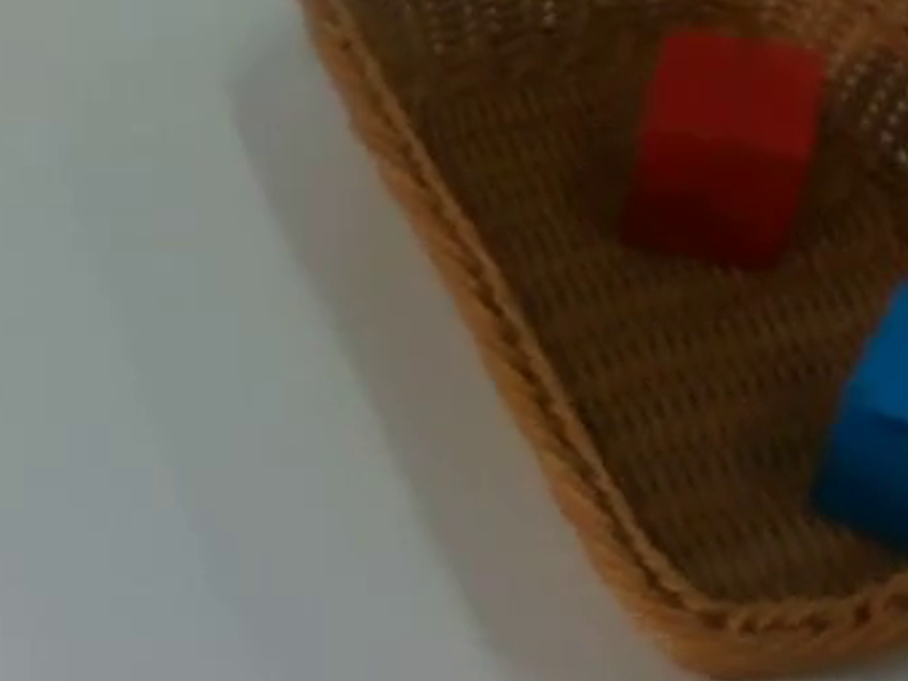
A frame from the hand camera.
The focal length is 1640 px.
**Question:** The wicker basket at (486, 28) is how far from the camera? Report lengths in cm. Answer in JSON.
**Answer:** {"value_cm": 57.2}

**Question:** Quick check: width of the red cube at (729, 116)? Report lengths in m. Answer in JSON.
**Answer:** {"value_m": 0.049}

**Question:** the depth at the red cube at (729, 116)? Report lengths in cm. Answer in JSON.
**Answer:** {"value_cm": 48.9}

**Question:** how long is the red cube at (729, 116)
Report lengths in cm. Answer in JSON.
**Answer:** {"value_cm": 6.9}

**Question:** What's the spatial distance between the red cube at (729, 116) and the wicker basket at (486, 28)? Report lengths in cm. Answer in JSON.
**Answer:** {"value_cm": 11.2}

